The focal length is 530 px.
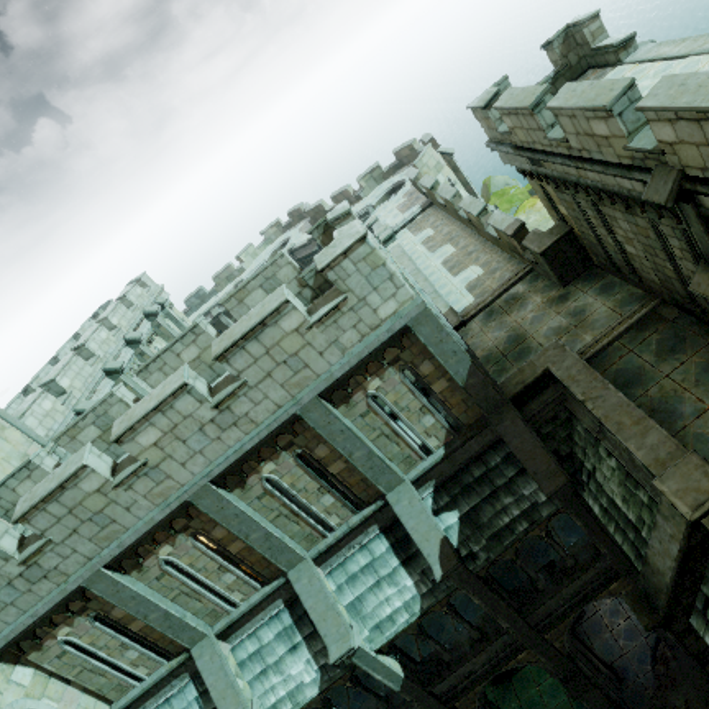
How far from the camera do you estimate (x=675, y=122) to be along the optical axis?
259 inches

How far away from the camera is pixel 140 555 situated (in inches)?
537

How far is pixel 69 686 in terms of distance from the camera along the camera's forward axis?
15199 mm

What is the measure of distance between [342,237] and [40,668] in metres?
13.1

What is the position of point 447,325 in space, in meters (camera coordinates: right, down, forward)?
(2.24, -0.72, 12.33)

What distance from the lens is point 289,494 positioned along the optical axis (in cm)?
1377

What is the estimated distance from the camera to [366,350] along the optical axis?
11.7 metres

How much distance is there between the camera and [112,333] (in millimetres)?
26921

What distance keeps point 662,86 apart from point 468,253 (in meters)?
15.5

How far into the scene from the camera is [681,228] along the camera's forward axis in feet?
29.5

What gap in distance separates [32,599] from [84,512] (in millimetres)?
2642

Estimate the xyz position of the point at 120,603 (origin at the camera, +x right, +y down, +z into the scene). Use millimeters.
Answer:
(-5413, 5751, 13850)

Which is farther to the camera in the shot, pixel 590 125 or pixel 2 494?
pixel 2 494

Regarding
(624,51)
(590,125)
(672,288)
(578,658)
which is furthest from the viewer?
(578,658)

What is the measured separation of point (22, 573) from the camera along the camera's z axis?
13.2 metres

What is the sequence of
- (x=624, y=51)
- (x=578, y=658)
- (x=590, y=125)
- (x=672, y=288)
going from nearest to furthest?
(x=590, y=125) < (x=672, y=288) < (x=624, y=51) < (x=578, y=658)

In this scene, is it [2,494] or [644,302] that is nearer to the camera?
[644,302]

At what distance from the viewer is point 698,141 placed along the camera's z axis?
6437 mm

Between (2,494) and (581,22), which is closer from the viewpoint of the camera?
(581,22)

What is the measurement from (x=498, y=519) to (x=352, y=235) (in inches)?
309

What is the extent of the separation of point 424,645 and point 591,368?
34.2ft

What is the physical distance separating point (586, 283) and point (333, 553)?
10333mm

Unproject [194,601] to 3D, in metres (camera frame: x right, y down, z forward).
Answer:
(-3.90, 6.08, 14.49)
